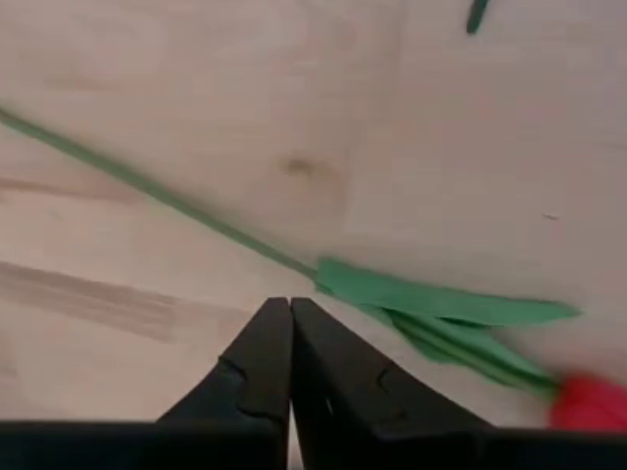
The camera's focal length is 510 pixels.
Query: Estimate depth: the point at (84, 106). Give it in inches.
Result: 8.3 inches
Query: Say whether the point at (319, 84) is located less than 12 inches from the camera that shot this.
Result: Yep
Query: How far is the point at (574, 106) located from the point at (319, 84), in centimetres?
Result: 8.9 centimetres
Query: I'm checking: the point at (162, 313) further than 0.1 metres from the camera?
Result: Yep
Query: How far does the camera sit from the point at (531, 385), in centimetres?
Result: 22.9 centimetres
